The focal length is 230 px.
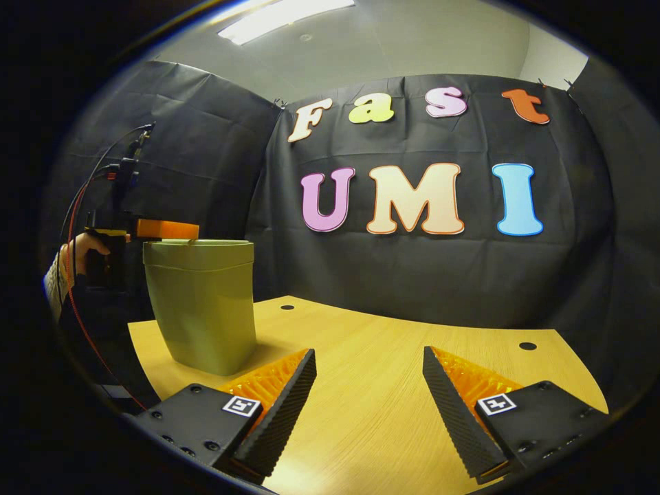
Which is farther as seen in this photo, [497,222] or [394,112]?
[394,112]

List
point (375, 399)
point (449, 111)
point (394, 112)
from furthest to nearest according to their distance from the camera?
point (394, 112) → point (449, 111) → point (375, 399)

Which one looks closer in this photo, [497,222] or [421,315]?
[497,222]

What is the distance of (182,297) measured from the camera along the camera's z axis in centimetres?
31.8

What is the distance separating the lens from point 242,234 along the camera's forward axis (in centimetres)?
121.2

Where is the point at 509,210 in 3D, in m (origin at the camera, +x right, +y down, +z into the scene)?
(0.563, -0.155, 0.548)

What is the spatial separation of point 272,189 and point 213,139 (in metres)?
0.49

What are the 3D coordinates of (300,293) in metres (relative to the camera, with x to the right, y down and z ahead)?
(-0.147, 0.248, 1.065)

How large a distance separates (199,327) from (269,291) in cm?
87.3

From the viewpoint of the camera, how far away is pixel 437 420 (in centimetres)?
19.9

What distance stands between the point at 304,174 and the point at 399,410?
110.9 centimetres

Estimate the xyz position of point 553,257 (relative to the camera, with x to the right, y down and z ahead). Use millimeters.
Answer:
(692, 9, 445)

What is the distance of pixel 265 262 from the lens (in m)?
1.19

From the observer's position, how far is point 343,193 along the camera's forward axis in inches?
36.69

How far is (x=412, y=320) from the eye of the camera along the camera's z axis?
73.4 centimetres

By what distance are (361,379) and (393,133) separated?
3.166 feet

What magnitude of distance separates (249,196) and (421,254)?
99.4 cm

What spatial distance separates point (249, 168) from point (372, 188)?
769 mm

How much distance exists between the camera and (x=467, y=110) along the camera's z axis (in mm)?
626

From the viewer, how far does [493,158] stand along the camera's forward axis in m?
0.58

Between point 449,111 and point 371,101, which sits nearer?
point 449,111

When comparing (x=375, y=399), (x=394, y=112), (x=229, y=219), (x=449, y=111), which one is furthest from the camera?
(x=229, y=219)

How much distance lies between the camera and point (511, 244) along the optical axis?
1.775ft
